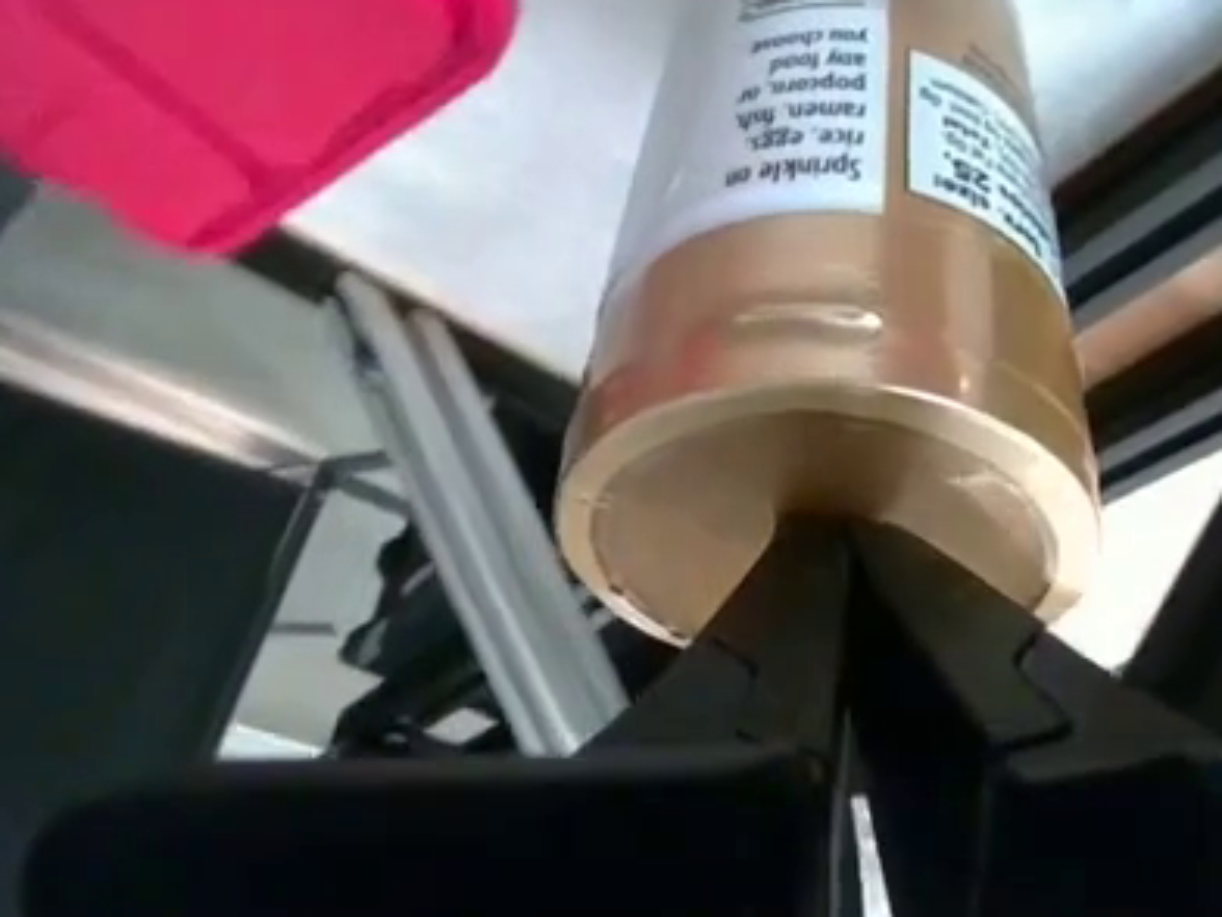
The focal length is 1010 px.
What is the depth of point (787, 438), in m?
0.092
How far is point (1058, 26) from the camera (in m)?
0.168
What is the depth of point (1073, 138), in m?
0.184
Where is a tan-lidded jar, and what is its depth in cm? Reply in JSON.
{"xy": [837, 372], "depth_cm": 8.9}
